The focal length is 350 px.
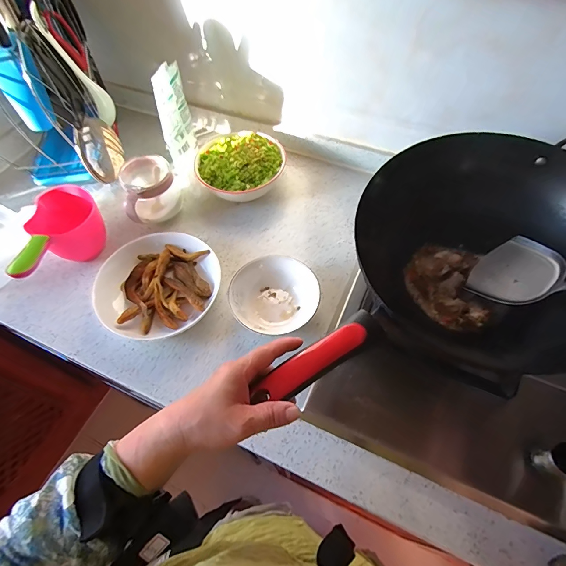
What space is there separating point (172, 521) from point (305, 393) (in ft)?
0.775

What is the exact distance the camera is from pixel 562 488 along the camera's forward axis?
16.71 inches

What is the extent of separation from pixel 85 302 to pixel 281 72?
540 mm

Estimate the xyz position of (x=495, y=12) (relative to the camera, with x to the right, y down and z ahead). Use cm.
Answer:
(27.0, -34.5, 44.5)

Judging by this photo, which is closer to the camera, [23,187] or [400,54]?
[400,54]

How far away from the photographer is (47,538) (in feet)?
0.821

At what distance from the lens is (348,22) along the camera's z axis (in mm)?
546

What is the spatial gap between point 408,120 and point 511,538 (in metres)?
0.626

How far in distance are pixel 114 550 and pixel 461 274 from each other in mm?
506

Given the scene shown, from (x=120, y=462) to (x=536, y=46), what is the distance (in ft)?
2.190

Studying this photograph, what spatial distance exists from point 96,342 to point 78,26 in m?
0.599

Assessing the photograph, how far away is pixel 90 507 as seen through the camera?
25.4 centimetres

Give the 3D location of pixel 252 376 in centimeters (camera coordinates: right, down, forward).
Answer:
(-2.7, 8.2, 30.8)

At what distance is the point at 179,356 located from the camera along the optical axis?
0.528 m

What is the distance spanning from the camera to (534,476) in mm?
447

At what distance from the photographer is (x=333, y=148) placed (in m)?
0.714

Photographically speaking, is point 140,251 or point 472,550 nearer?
point 472,550

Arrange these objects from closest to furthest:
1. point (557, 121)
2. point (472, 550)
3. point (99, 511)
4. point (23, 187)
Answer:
point (99, 511)
point (472, 550)
point (557, 121)
point (23, 187)

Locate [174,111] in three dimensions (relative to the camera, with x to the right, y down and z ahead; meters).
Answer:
(-0.201, -0.316, 0.644)

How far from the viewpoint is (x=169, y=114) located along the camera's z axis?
637mm

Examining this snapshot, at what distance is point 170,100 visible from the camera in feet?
2.049

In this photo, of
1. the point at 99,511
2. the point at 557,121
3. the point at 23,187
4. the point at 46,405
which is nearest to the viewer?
the point at 99,511

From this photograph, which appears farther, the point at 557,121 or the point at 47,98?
the point at 47,98
